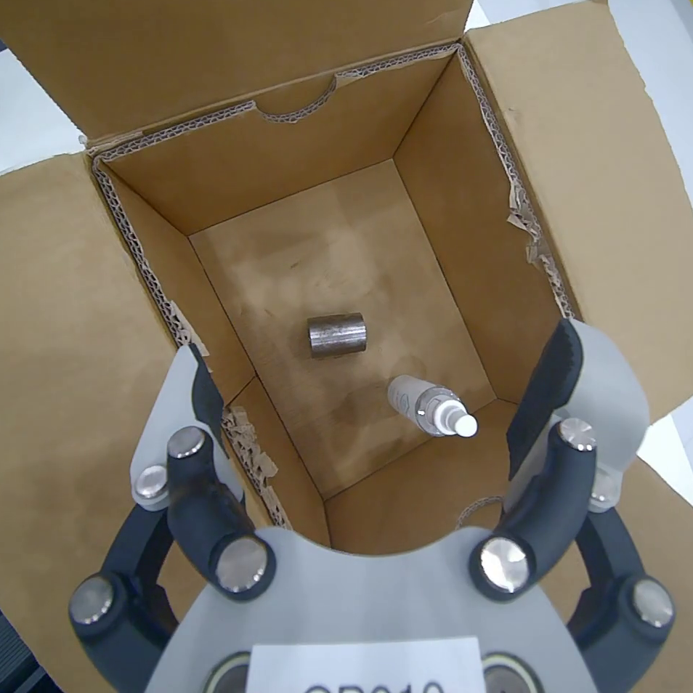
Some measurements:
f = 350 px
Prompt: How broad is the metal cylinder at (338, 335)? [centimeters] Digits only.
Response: 5.2

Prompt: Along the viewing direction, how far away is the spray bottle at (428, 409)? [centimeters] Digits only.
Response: 26.0

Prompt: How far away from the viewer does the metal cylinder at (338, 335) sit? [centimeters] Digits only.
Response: 31.7

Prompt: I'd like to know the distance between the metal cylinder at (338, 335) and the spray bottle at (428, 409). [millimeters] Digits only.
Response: 107

